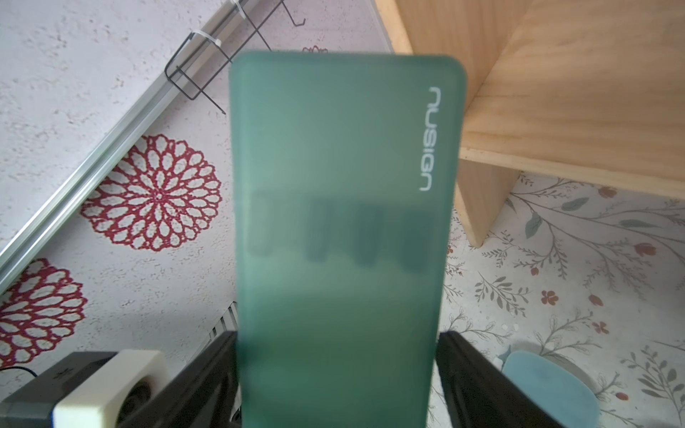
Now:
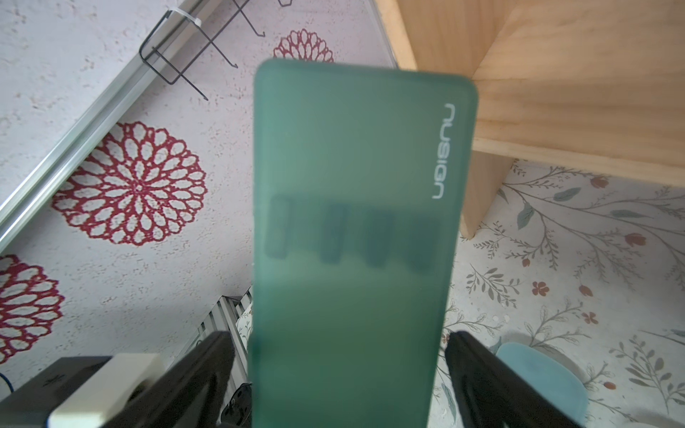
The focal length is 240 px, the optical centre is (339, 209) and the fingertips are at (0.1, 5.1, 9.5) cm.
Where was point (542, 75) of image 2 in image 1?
[543, 92]
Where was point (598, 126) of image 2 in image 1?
[596, 140]
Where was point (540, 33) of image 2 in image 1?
[542, 52]
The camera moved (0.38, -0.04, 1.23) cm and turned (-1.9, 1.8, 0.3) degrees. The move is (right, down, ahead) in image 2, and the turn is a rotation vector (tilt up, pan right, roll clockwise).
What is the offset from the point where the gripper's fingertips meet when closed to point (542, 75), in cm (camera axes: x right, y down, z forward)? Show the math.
Same point in image 1: (543, 92)
Lens distortion: small
With the camera's turn undone = (543, 92) rotated by (1.9, -1.8, -0.3) degrees = (533, 84)
Parallax in x = 533 - 542 = -9 px, too small to triangulate
Estimated depth ≈ 17.3 cm
Right of the camera ≈ 14.7 cm
Down from the camera ≈ -9.1 cm
From the fingertips = (right, down, depth) - fingertips = (14.7, -9.1, 17.3) - (0.1, 5.1, 9.5) = (14.6, -14.2, 7.8) cm
Between the fingers? no
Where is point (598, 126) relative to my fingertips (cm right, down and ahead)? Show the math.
Same point in image 1: (596, 140)
Lens distortion: small
With the camera's turn undone = (596, 140) rotated by (1.9, -1.8, -0.3) degrees = (582, 132)
Parallax in x = 582 - 598 = -16 px
Pixels from centre = 582 - 339 = 243 px
Depth = (focal length × move right - pixels from centre × move ahead) / parallax = (240 × 0.38 - 243 × 1.23) / (-16) = (91.2 - 298.89) / (-16) = -207.69 / (-16) = 13.0 cm
Right of the camera ≈ 14.1 cm
Down from the camera ≈ -4.2 cm
From the fingertips = (right, down, depth) - fingertips = (14.1, -4.2, 13.0) - (0.1, 5.1, 9.5) = (14.0, -9.3, 3.5) cm
Between the fingers? no
